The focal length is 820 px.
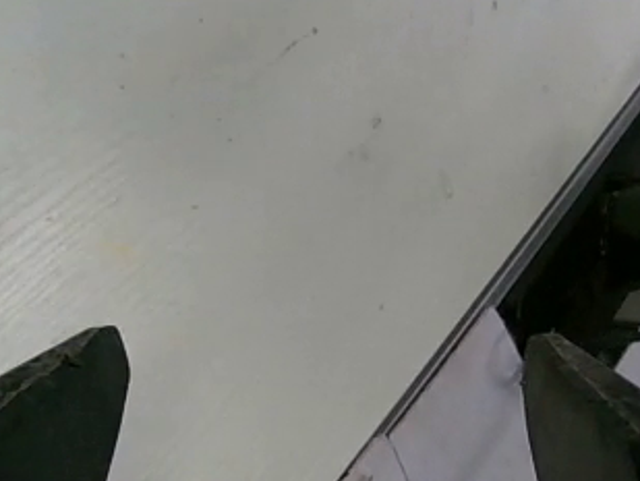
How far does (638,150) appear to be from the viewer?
0.476 metres

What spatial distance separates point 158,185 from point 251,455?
112 millimetres

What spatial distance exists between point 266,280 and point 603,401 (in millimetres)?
227

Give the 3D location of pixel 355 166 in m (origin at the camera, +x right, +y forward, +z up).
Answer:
(0.015, 0.348, 0.031)

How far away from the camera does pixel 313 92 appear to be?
33.3 cm

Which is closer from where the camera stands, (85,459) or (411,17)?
(85,459)

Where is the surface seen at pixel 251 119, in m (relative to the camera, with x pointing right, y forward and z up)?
(-0.026, 0.315, 0.046)

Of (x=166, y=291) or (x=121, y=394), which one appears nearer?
(x=121, y=394)

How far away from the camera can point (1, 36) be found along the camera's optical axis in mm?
256

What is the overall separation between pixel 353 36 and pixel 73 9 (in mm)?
121

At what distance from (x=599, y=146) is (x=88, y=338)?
0.389 meters

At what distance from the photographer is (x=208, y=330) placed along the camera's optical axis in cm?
30.6

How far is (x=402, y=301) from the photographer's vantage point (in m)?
0.369

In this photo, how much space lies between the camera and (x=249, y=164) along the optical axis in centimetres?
31.5

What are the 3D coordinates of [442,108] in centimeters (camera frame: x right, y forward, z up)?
(5.7, 38.0, 6.1)

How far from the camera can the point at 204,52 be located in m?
0.300

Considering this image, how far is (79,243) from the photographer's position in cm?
27.4

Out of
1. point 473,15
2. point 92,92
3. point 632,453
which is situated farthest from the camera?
point 473,15

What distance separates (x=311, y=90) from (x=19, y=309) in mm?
143

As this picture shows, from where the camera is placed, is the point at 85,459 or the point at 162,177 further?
the point at 162,177

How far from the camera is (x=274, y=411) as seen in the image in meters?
0.327

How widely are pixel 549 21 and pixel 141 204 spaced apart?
25.5cm

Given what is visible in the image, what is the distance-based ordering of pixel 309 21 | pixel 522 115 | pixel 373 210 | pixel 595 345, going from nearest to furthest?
pixel 309 21, pixel 373 210, pixel 522 115, pixel 595 345
